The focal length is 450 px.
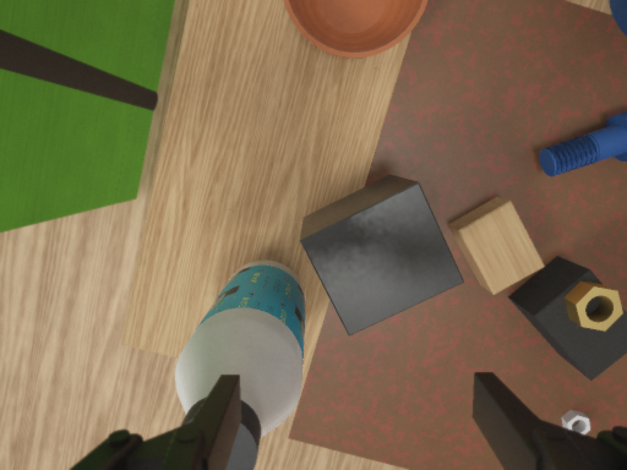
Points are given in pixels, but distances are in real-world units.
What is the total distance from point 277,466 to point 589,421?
0.865m

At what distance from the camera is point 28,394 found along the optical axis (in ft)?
3.354

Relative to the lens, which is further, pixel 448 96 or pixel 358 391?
pixel 358 391

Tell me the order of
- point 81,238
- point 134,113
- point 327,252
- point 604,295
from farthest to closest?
1. point 81,238
2. point 134,113
3. point 604,295
4. point 327,252

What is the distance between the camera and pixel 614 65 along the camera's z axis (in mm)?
300

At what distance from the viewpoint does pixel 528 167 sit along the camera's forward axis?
31.1 cm

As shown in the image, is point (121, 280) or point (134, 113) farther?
point (121, 280)

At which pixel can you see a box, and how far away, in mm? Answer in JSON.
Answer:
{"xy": [559, 324], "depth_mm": 288}

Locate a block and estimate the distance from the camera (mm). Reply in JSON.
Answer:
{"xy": [379, 252], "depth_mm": 232}

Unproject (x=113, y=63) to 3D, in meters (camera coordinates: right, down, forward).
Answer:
(-0.309, -0.265, 0.699)

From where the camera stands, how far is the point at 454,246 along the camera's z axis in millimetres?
321

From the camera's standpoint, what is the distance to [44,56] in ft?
1.726

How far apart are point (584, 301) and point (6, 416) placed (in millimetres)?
1208

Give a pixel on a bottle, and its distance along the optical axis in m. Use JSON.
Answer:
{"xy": [250, 349], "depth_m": 0.194}

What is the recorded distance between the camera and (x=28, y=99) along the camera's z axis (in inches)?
20.59

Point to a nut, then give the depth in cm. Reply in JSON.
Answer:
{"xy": [604, 307], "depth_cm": 28.0}

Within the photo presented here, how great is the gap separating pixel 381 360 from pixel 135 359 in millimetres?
827

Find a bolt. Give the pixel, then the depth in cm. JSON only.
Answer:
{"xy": [587, 148], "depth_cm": 28.6}

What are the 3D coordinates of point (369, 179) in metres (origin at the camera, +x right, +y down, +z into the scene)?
(0.038, -0.038, 0.313)

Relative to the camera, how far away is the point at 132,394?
102.3cm

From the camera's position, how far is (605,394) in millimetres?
341

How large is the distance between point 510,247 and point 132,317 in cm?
26.7
